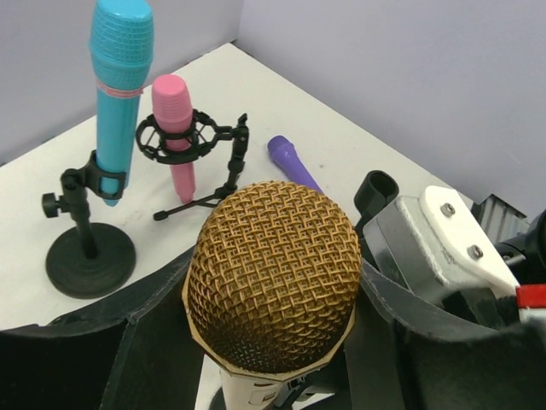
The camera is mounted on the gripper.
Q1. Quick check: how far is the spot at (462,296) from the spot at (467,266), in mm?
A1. 11 millimeters

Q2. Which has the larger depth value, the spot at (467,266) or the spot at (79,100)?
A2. the spot at (79,100)

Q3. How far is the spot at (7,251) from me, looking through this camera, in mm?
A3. 516 millimeters

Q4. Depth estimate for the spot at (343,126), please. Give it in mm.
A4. 851 millimeters

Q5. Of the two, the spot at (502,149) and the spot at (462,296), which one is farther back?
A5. the spot at (502,149)

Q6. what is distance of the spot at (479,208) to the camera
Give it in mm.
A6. 823 millimeters

